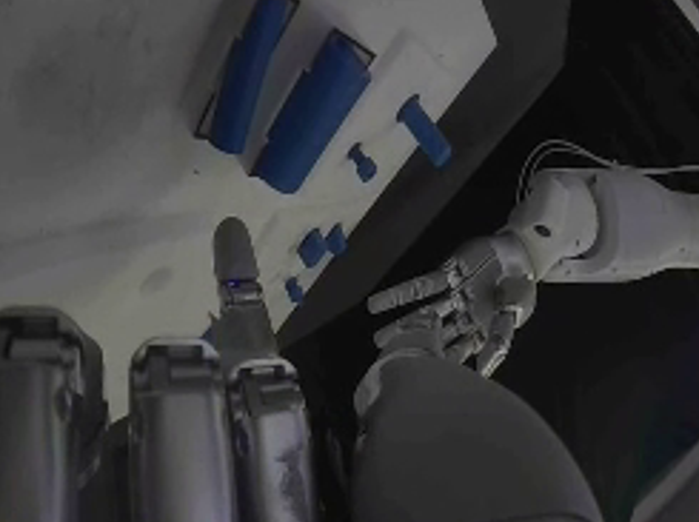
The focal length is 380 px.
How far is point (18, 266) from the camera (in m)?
0.137
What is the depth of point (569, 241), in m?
0.402
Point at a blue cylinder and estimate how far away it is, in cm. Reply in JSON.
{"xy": [320, 101], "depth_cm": 16.8}
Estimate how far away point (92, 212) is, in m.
0.155
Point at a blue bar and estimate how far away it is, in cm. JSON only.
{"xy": [272, 12], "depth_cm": 12.1}
